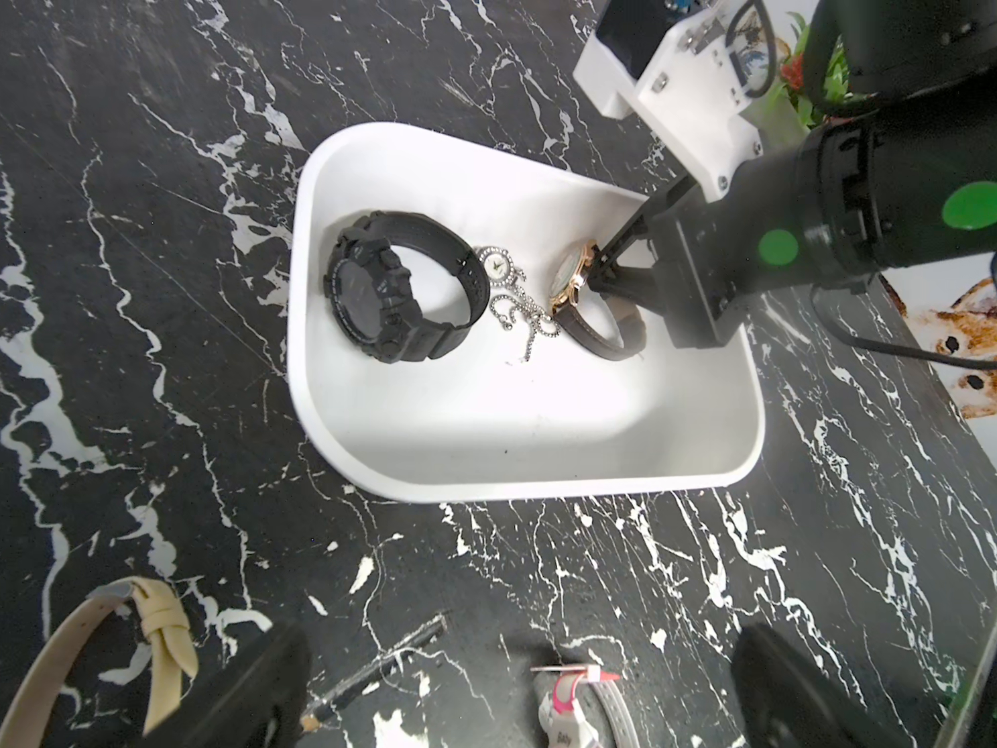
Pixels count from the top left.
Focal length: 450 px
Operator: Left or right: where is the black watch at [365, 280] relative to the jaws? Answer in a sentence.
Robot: To center on the black watch at [365, 280], the arm must translate left.
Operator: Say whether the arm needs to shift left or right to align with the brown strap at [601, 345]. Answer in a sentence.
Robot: Relative to the end effector, the brown strap at [601, 345] falls on the right.
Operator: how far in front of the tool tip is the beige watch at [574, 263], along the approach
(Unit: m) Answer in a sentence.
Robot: The approach-axis offset between the TCP and the beige watch at [574, 263] is 0.216 m.
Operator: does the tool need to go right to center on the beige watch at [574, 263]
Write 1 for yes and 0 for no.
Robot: 1
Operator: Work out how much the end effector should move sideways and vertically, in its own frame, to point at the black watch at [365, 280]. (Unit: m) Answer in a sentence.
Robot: It's 0.069 m left and 0.040 m up in the gripper's frame.
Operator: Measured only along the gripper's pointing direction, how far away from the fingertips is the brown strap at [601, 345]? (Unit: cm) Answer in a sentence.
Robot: Along the tool axis, the brown strap at [601, 345] sits beyond the tool tip by 19.9 cm.
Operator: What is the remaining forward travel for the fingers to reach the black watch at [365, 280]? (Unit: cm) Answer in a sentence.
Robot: The fingertips would draw even with the black watch at [365, 280] after a forward move of 13.3 cm.
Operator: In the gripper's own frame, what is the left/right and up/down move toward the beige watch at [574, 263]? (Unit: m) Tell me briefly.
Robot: You'd move 0.032 m right and 0.029 m up.
